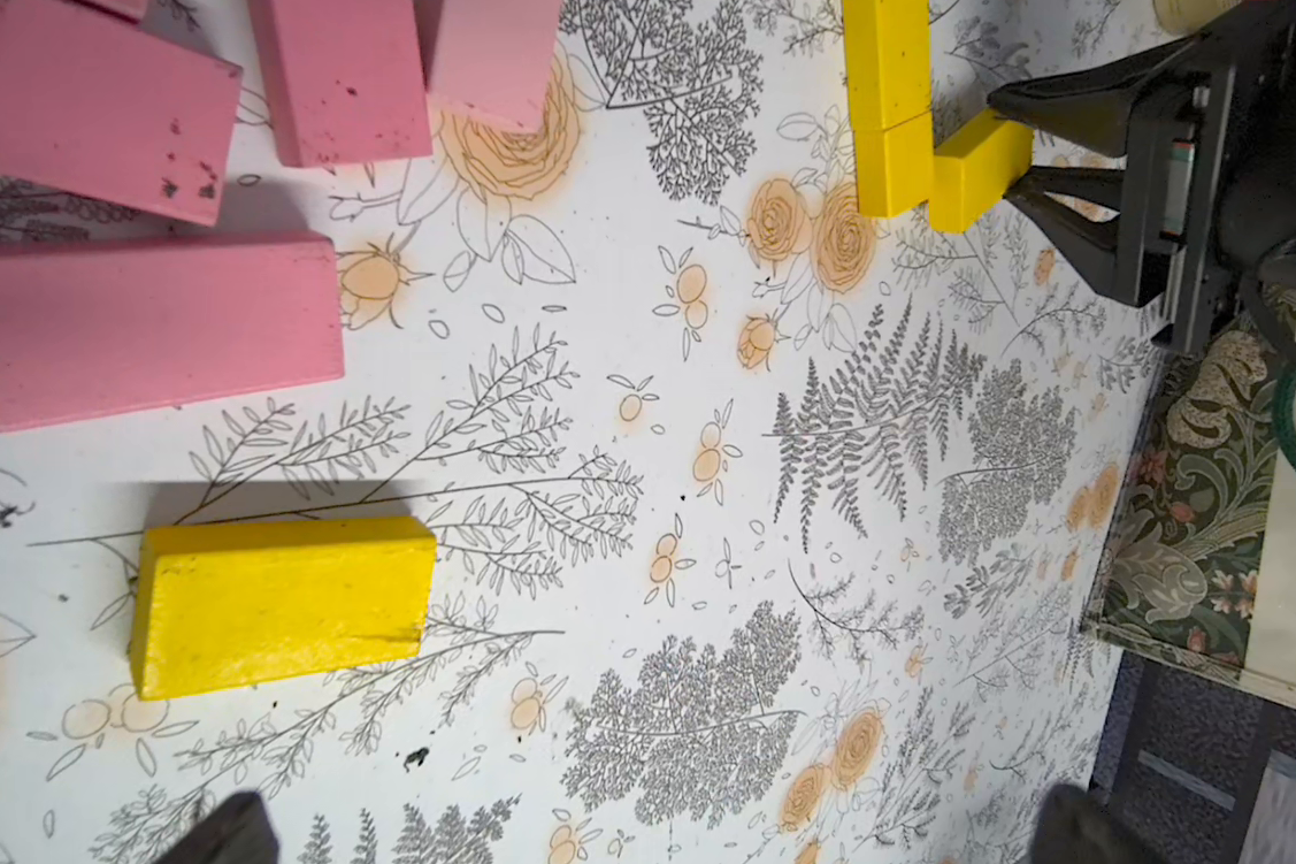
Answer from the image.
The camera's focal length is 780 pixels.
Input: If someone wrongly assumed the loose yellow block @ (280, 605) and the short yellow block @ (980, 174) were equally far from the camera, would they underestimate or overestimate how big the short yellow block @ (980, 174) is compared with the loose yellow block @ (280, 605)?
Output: underestimate
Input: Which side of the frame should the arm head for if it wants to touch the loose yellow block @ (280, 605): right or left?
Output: left
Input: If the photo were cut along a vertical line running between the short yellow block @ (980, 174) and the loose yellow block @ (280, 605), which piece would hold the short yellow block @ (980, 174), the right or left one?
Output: right
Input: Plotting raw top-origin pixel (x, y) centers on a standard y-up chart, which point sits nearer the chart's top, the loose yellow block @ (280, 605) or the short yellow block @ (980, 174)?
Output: the loose yellow block
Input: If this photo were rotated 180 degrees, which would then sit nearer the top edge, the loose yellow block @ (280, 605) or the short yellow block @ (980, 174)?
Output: the loose yellow block
